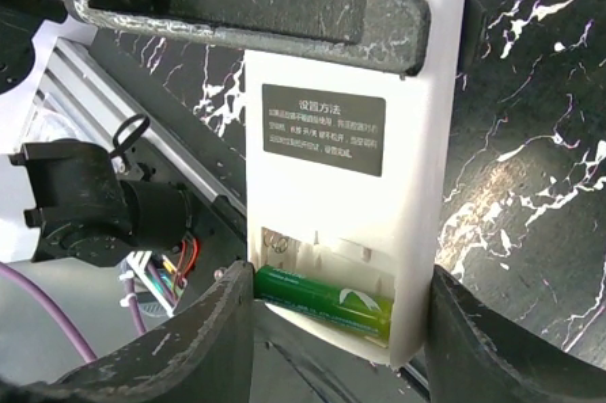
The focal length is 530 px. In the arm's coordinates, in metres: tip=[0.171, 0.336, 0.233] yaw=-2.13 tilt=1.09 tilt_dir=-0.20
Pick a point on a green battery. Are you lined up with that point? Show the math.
Green battery: at (359, 312)
Spot straight below the gripper: (344, 278)
Error right in the picture ≈ 0.014 m
Error up in the picture ≈ -0.008 m
Picture right, in the arm's axes = (cos(yaw), sin(yaw)) = (cos(-2.13), sin(-2.13)) = (-0.531, -0.848)
Picture up, in the arm's axes = (-sin(yaw), cos(yaw)) = (0.848, -0.531)
Move = error right × picture right + error up × picture up = 0.014 × (-0.531, -0.848) + (-0.008) × (0.848, -0.531) = (-0.014, -0.008) m
New position = tip + move = (0.171, 0.336) + (-0.014, -0.008) = (0.157, 0.328) m
Distance to move = √((-0.014)² + (-0.008)²) = 0.016 m
Lined up (within 0.02 m)? 0.016 < 0.02, so yes
